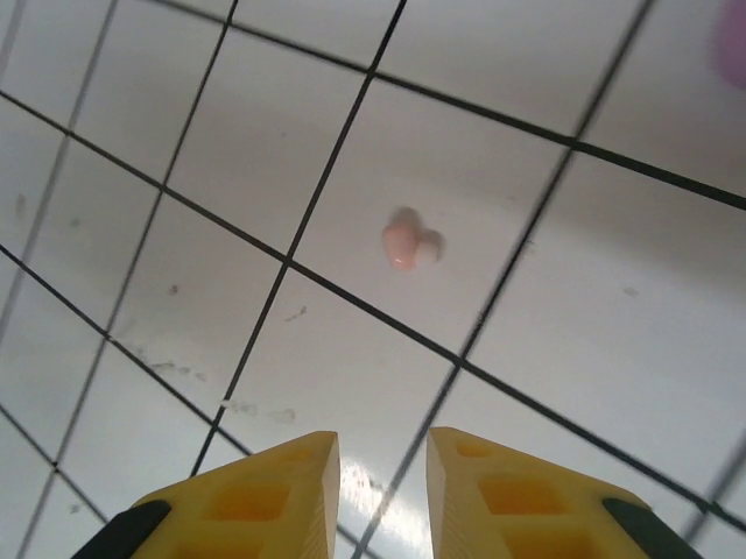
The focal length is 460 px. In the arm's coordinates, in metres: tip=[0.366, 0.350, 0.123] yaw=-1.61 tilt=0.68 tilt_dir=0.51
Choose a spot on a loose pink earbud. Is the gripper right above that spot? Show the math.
Loose pink earbud: pixel (408, 242)
Going straight down, the gripper lands at: (483, 389)
Offset right in the image ≈ -0.029 m
Offset up in the image ≈ 0.064 m
Image right, in the arm's axes = (cos(yaw), sin(yaw)) = (cos(-1.61), sin(-1.61)) = (-0.039, -0.999)
Image up, in the arm's axes = (-sin(yaw), cos(yaw)) = (0.999, -0.039)
Move = offset right × image right + offset up × image up = -0.029 × (-0.039, -0.999) + 0.064 × (0.999, -0.039) = (0.065, 0.026) m
Goal = tip + move = (0.366, 0.350) + (0.065, 0.026) = (0.431, 0.376) m
Distance to move = √(0.065² + 0.026²) = 0.070 m
Lined up (within 0.02 m)? 0.070 ≥ 0.02, so no
